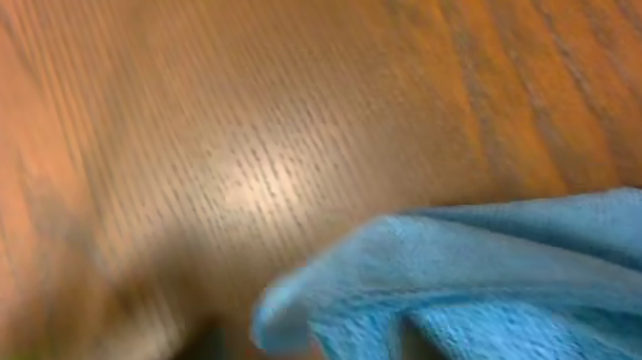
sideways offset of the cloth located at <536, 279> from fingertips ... right: 78 mm
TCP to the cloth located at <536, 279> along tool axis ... 41 mm
